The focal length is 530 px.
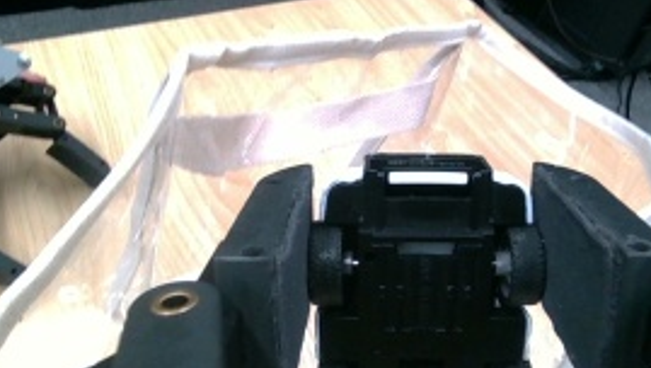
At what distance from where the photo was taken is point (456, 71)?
1.001 ft

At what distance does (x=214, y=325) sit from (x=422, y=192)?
45mm

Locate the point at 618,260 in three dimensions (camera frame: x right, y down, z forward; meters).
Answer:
(0.040, 0.010, 0.067)

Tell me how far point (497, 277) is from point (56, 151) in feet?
1.121

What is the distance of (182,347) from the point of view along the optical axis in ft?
0.199

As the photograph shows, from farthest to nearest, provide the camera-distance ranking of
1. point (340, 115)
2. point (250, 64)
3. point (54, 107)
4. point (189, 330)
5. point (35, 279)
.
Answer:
1. point (54, 107)
2. point (340, 115)
3. point (250, 64)
4. point (35, 279)
5. point (189, 330)

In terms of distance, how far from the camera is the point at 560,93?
0.908 feet

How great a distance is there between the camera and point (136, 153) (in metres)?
0.139

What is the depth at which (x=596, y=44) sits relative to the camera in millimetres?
1481

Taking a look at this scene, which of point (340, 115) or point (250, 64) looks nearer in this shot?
point (250, 64)

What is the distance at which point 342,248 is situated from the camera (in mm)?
96

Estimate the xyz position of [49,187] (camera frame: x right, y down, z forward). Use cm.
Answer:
(-18.5, 0.2, 37.4)

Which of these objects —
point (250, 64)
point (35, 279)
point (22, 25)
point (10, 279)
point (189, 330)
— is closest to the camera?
point (189, 330)

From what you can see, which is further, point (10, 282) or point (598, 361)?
point (10, 282)

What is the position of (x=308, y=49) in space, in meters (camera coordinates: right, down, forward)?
(-0.006, -0.050, 0.196)

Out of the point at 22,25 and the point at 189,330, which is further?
the point at 22,25

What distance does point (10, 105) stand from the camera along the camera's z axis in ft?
1.126

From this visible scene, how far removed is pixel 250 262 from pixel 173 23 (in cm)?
48.6

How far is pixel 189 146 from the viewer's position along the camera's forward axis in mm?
198

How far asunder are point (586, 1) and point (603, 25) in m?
0.086

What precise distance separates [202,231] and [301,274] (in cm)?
28.5

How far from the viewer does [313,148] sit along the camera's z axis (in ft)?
0.880

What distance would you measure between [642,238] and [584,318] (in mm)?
15
